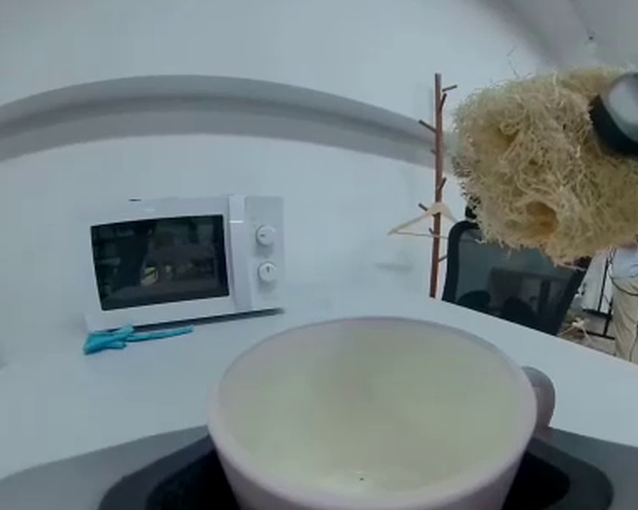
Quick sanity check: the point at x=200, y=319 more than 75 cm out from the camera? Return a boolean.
false
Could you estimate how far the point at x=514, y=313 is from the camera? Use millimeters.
Close to 596 mm.
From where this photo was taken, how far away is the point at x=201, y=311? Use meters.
Maybe 0.489 m.
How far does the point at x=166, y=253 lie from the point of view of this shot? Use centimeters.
That's 46.5 cm.
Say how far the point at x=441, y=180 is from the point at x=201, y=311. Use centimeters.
Somewhere around 105.9 cm.
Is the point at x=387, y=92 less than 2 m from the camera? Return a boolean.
true
